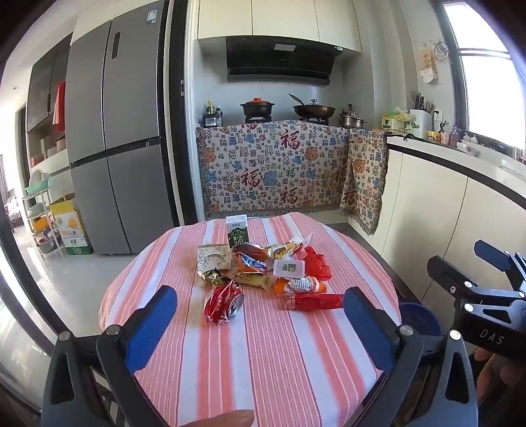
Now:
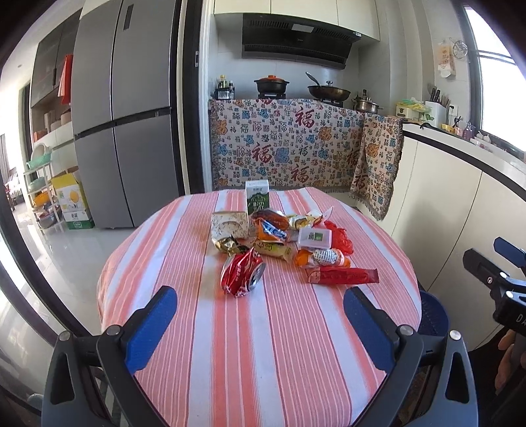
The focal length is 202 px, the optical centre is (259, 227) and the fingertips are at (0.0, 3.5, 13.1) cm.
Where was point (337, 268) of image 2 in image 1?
[312, 295]
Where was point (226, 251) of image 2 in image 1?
[210, 282]
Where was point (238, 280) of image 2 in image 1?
[219, 310]
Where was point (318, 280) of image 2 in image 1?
[293, 307]
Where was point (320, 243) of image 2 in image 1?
[293, 274]
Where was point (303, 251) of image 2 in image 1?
[281, 280]
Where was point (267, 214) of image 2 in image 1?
[246, 247]
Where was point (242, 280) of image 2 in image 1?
[222, 310]
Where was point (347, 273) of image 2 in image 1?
[321, 300]
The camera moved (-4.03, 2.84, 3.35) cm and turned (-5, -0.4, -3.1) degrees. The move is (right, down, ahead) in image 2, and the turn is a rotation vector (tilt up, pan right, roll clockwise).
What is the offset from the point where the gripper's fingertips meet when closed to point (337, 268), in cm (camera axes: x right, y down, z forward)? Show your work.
Same point in image 1: (312, 295)
Lens distortion: too large to triangulate
Depth by eye ≈ 31.5 cm
Right of the camera ≈ 13.1 cm
Down from the camera ≈ 6.8 cm
From the fingertips = (right, down, depth) − fingertips = (13.1, 6.8, 31.5) − (0.0, 3.5, 13.1) = (13.1, 3.3, 18.4) cm
If I closed now, would that point be between the fingertips? no
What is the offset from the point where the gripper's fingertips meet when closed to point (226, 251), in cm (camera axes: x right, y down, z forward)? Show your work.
Same point in image 1: (210, 282)
Lens distortion: too large to triangulate
Depth by eye ≈ 36.5 cm
Right of the camera ≈ -6.1 cm
Down from the camera ≈ 4.4 cm
From the fingertips = (right, down, depth) − fingertips = (-6.1, 4.4, 36.5) − (0.0, 3.5, 13.1) = (-6.1, 0.9, 23.4) cm
If I closed now, would that point be between the fingertips? no
